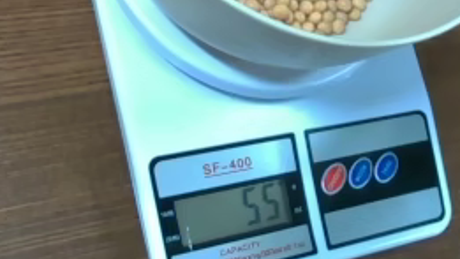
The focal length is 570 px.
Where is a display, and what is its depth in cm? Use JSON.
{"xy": [251, 208], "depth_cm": 24.9}
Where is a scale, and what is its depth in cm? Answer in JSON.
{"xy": [289, 182], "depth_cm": 25.6}
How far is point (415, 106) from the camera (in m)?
0.282
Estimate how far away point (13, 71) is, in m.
0.249
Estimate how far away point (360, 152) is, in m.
0.269
